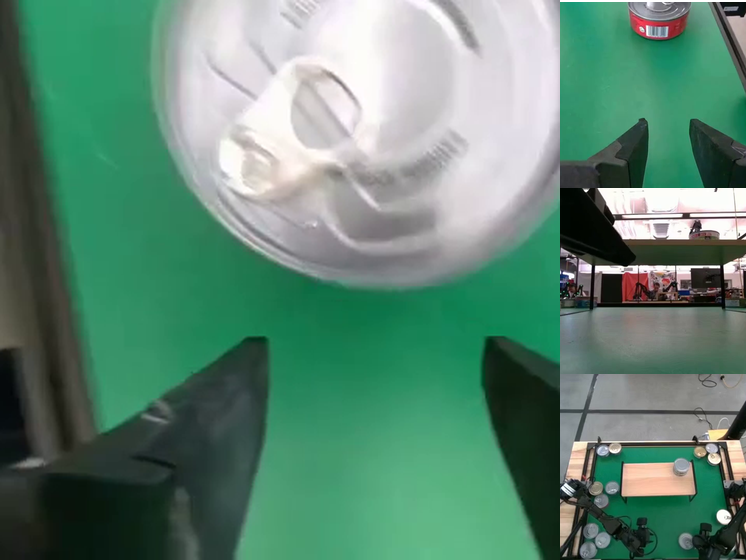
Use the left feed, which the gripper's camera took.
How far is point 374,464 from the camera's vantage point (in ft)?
0.455

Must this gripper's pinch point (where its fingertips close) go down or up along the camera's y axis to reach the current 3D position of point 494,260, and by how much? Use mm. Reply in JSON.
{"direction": "up", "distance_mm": 24}

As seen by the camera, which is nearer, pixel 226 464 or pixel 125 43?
pixel 226 464

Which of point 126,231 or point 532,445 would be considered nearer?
point 532,445

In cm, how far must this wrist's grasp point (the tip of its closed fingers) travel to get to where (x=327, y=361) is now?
3.4

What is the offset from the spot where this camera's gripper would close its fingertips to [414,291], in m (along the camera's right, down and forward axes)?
(0.013, -0.015, 0.028)

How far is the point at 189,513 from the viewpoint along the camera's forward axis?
0.207ft

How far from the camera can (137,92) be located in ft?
0.476

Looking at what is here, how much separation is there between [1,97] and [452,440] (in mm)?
159

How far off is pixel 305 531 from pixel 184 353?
61 millimetres

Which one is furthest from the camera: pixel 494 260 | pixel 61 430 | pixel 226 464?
pixel 61 430

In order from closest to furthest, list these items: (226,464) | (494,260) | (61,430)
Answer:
(226,464) → (494,260) → (61,430)

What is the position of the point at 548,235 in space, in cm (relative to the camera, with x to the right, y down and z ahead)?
(7.2, -1.2, 12.8)

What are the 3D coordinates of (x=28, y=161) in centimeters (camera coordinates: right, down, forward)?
(-7.0, -3.4, 15.1)

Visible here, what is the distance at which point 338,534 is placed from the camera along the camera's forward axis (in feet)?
0.464

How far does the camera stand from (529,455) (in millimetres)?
83

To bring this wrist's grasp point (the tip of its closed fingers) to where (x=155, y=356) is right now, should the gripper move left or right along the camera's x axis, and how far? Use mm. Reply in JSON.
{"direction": "left", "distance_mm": 58}

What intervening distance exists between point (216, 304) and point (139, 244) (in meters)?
0.027

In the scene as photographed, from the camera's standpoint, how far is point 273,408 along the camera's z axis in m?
0.143

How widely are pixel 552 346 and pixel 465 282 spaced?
0.096 feet

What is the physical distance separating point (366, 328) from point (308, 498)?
0.167ft

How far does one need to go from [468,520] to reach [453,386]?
3.8 cm

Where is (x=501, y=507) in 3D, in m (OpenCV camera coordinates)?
(0.061, 0.063, 0.133)

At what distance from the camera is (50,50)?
0.149 m

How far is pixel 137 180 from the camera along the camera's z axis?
146 millimetres

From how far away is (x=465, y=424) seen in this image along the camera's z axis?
13.4cm
